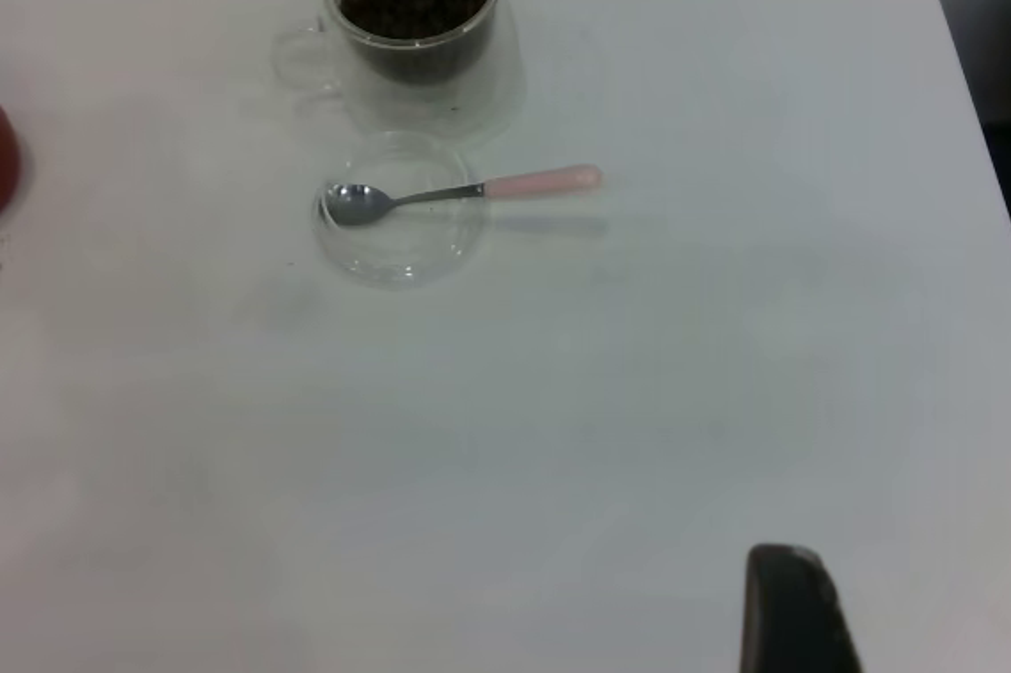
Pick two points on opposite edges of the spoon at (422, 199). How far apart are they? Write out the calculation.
True size ≈ 14.0 cm
Edges: (326, 207), (597, 185)
Size in pixels = √((597 - 326)² + (207 - 185)²) = 272 px
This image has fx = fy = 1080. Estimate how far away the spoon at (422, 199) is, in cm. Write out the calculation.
Depth = focal length · true size / size in pixels = 1080 · 14.0 / 272 = 55.6 cm
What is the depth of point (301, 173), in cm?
57.2
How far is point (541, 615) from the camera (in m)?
0.458
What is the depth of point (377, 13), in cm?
54.3
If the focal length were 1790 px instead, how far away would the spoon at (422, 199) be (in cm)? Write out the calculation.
Depth = focal length · true size / size in pixels = 1790 · 14.0 / 272 = 92.1 cm
